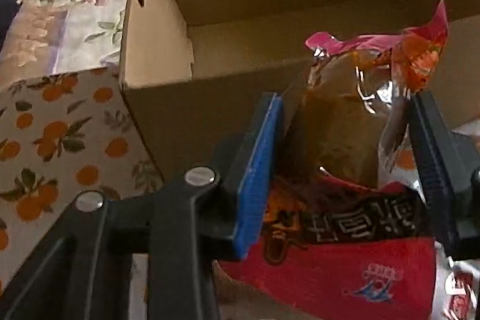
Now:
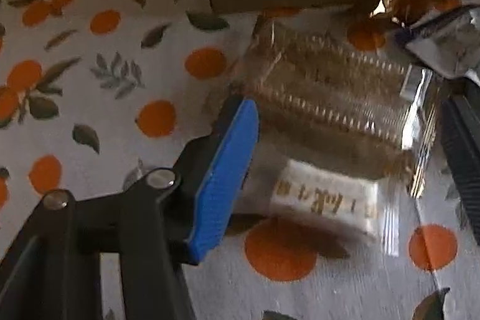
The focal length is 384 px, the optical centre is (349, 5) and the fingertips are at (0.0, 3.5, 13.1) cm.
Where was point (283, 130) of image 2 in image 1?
[251, 299]
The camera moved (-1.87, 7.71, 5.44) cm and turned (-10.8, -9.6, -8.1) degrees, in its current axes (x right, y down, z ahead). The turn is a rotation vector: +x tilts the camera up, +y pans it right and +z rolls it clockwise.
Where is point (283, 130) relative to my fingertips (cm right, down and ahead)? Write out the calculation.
Same point in image 1: (251, 299)
Lens distortion: too large to triangulate
Depth by eye: about 14.8 cm
Right of the camera: about -2.7 cm
Down from the camera: about 5.1 cm
From the fingertips = (right, down, depth) - fingertips = (-2.7, 5.1, 14.8) - (0.0, 3.5, 13.1) = (-2.7, 1.6, 1.7) cm
Between the fingers? no
